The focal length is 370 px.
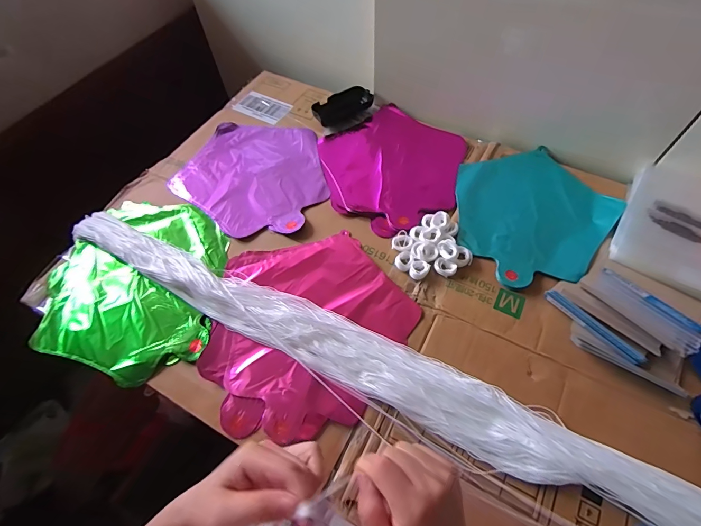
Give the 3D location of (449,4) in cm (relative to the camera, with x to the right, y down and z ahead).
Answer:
(15.6, -40.6, 58.5)

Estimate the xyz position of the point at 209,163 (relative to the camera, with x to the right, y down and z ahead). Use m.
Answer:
(-0.236, -0.166, 0.623)

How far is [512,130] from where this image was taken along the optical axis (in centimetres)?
64.7

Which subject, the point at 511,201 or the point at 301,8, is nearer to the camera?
the point at 511,201

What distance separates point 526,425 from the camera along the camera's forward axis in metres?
0.386

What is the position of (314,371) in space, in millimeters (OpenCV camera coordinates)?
(-41, 126, 432)

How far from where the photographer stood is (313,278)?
497 mm

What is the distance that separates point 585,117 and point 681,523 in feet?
1.766

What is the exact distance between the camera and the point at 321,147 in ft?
2.111

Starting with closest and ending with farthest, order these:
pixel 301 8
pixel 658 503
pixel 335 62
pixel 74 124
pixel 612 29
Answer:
1. pixel 658 503
2. pixel 612 29
3. pixel 74 124
4. pixel 301 8
5. pixel 335 62

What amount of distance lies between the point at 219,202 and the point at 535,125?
1.769 feet

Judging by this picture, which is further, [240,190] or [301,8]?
[301,8]

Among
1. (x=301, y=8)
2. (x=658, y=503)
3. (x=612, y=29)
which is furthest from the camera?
(x=301, y=8)

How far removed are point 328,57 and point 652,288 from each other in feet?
3.301

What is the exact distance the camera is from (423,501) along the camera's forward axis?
0.860ft

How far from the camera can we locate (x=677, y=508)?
13.55 inches

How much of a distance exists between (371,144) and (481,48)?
0.784 feet

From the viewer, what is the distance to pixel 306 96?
718mm

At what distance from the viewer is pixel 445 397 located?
15.98 inches

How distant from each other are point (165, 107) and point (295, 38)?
414 millimetres

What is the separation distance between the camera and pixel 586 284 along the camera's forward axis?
472 mm

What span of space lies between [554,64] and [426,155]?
0.245m

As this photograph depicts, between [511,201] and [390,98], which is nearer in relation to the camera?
[511,201]
